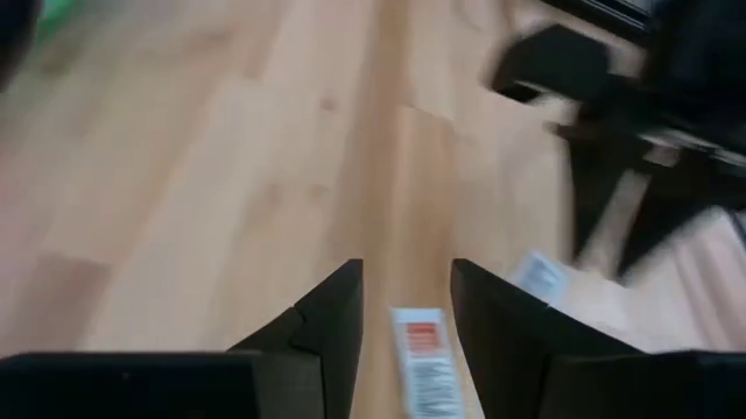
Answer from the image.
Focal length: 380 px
How far is the small white packet at (x=426, y=355) from the tool's pointing line, up or down, in the wrist camera image, in cm?
Answer: 8.6 centimeters down in the tool frame.
For the small white packet at (x=426, y=355), what's the left/right correction for the gripper, in cm?
Answer: It comes to 1.7 centimeters to the right.
After going 2.9 centimeters forward, am I still short of the small white packet at (x=426, y=355)? Return a boolean.
Answer: true
